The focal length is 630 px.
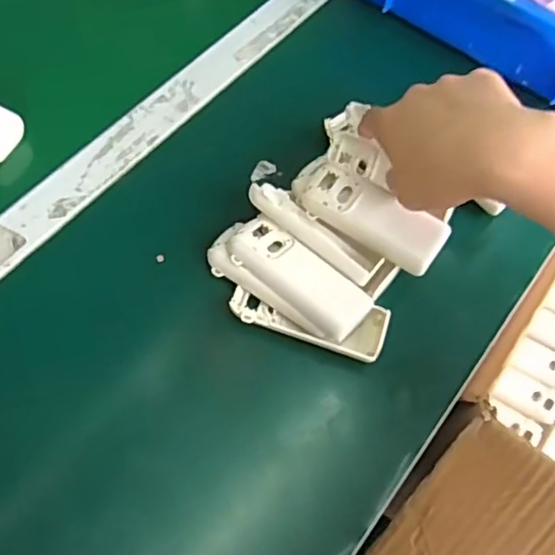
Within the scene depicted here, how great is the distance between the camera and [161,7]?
1.136m

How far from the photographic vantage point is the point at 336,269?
438mm

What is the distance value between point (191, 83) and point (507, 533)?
0.429m

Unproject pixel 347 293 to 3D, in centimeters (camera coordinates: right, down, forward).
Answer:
(4.7, 1.2, 43.1)

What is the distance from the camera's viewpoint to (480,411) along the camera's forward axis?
0.437 m

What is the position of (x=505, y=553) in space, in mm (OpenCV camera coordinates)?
(155, 190, 428)

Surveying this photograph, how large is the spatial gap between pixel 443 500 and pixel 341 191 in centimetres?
23.3

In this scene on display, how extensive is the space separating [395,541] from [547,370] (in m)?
0.346

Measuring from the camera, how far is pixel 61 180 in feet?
1.577

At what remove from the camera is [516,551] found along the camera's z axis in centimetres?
42.6

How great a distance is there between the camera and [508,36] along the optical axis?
1.818 feet

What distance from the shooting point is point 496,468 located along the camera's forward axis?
0.432 m

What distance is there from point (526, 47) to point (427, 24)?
3.67 inches

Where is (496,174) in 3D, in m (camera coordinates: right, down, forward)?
(0.113, -0.052, 0.336)

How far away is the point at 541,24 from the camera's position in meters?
0.523

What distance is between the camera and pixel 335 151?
50.0cm
